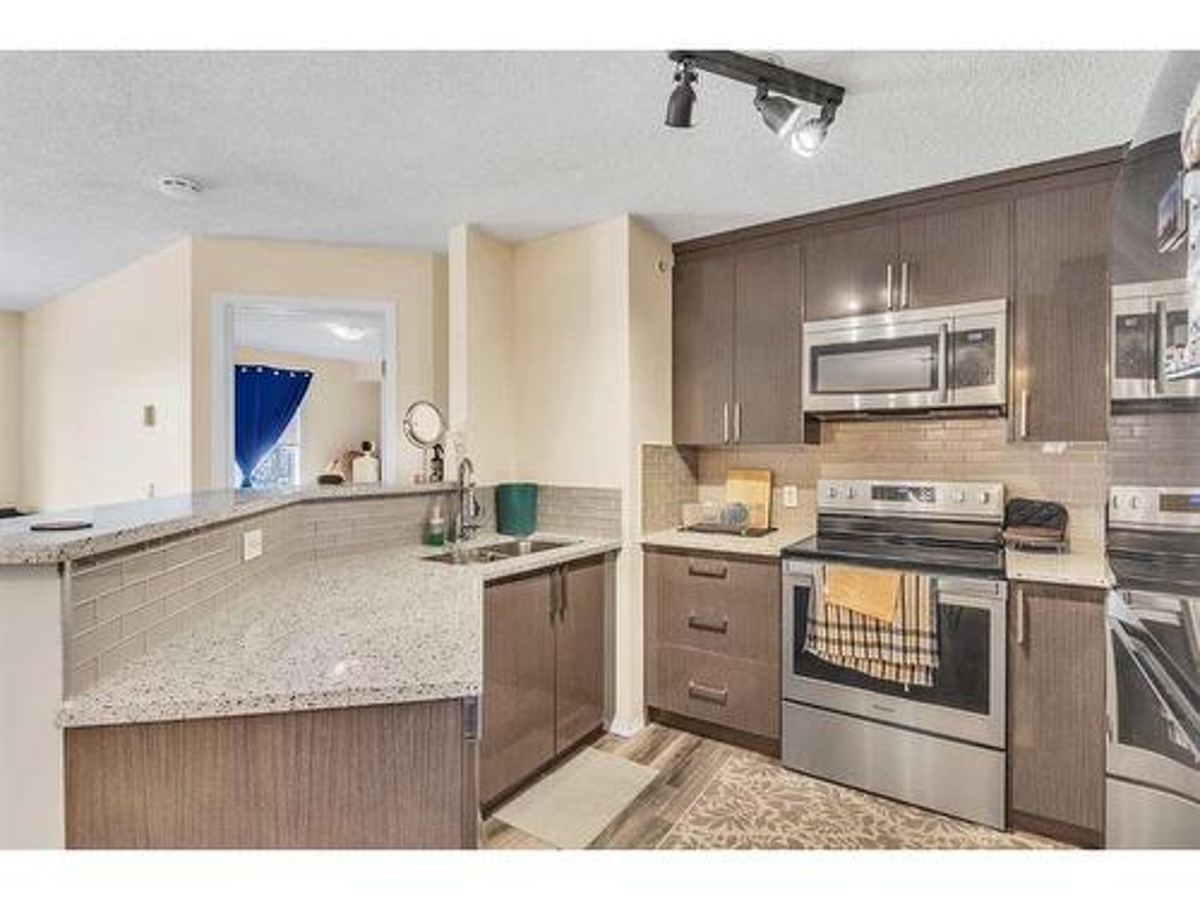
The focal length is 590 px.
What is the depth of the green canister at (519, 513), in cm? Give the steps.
Endpoints: (516, 481), (516, 537)
True size ≈ 25.8 cm
Apparent size = 537 - 481 = 56 px
Depth = focal length * true size / apparent size = 590 * 25.8 / 56 = 271.8 cm
